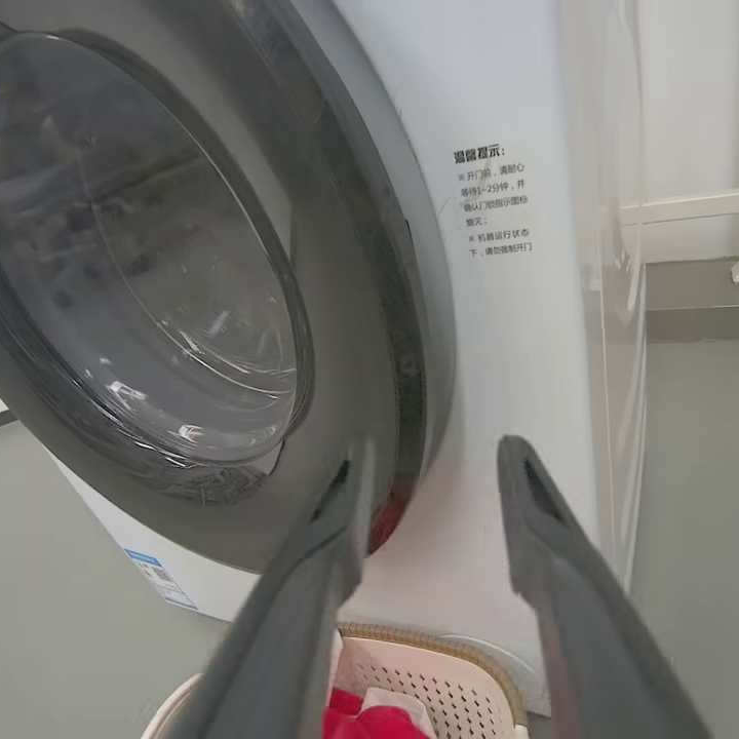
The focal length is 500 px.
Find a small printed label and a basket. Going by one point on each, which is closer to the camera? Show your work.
Small printed label: at (495, 198), depth ≈ 23.2 cm
Basket: at (399, 660), depth ≈ 47.3 cm
Depths: 23.2 < 47.3
Answer: small printed label
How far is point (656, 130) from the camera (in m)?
1.060
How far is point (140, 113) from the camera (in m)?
0.291
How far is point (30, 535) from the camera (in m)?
1.039
